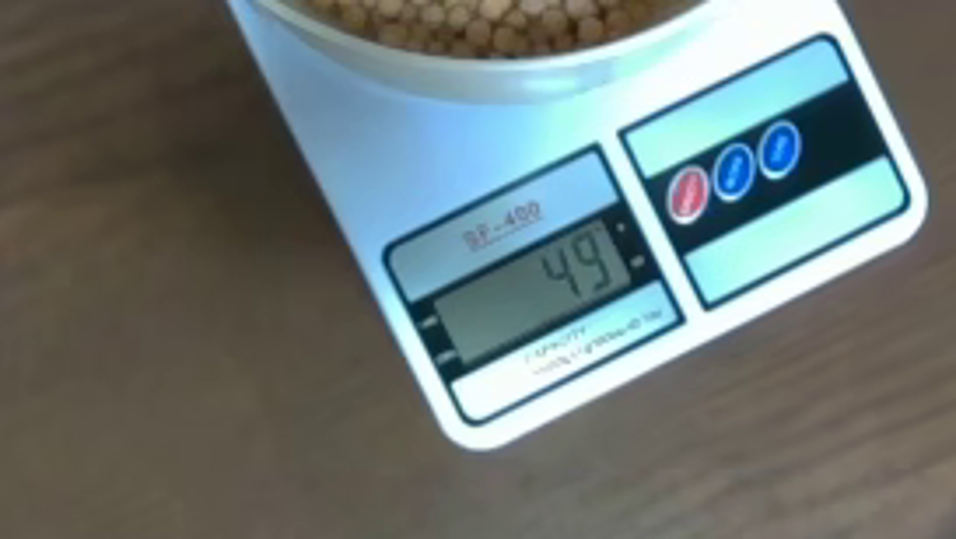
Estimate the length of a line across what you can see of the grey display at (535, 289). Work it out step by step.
Physical span ≈ 5.2 cm
Edge pixels: (446, 332), (617, 251)
Span in pixels = sqrt((617 - 446)^2 + (332 - 251)^2) = 189 px
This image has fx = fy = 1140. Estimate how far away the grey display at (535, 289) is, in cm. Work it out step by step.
Distance = focal length * physical span / span in pixels = 1140 * 5.2 / 189 = 31.4 cm
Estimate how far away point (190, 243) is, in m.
0.330
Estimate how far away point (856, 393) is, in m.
0.329
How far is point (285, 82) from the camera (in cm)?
31.4
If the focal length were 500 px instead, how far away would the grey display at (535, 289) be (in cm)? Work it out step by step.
Distance = focal length * physical span / span in pixels = 500 * 5.2 / 189 = 13.8 cm
